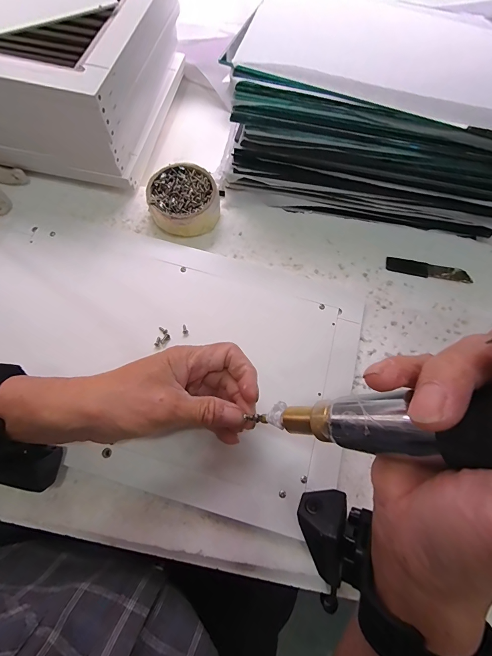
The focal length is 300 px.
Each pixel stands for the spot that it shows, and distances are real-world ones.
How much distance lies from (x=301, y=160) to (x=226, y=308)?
0.199 meters

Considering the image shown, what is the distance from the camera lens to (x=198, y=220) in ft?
1.176

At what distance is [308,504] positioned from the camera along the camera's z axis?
0.674 feet

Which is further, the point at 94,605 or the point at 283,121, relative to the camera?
the point at 283,121

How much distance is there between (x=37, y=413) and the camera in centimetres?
21.0

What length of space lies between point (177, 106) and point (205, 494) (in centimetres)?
55.1

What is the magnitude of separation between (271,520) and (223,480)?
5.5cm

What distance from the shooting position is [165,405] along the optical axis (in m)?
0.217

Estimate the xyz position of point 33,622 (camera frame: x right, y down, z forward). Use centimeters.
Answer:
(-15.4, 21.3, 21.8)

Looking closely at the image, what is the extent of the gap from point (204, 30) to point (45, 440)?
1.943 feet

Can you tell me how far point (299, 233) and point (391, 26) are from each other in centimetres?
25.4

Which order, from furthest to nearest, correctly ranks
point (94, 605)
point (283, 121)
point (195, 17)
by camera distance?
1. point (195, 17)
2. point (283, 121)
3. point (94, 605)

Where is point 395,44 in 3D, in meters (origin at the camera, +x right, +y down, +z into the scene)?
(0.172, -0.325, 0.347)

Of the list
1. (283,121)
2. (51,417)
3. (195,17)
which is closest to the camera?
(51,417)

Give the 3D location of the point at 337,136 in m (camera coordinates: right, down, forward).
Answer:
(0.101, -0.212, 0.335)

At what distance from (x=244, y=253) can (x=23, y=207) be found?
0.285 metres

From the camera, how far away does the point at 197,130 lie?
0.504 metres

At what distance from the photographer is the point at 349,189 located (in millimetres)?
372

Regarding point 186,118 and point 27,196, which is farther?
point 186,118

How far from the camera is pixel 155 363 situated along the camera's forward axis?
23.7 cm

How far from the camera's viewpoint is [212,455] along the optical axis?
279mm

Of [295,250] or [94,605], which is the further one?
[295,250]

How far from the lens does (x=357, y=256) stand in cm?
38.0
